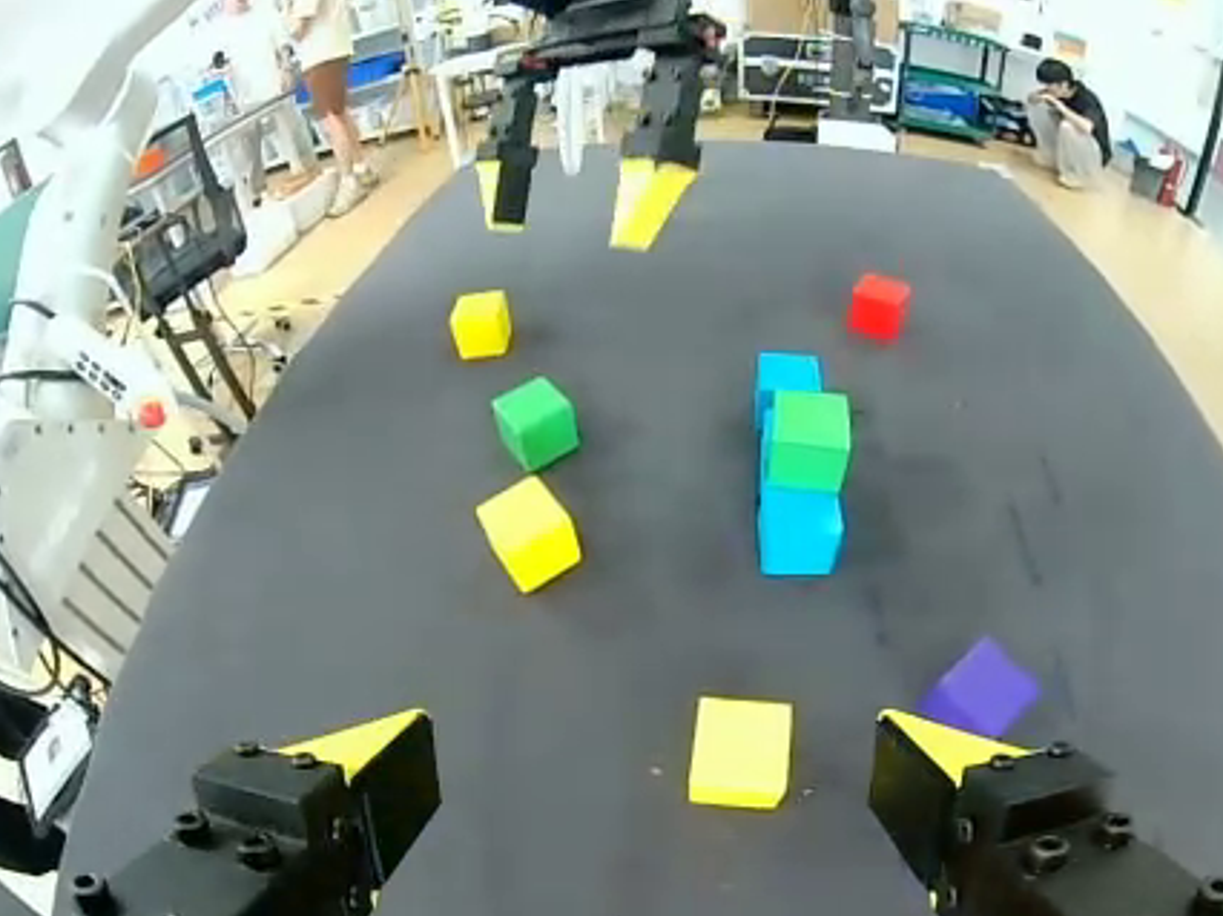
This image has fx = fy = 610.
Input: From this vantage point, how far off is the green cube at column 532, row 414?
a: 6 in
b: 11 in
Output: b
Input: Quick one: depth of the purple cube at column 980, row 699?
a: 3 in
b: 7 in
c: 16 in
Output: b
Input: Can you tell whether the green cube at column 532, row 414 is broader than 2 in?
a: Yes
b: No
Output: b
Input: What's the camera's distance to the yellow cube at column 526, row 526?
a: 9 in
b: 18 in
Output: a
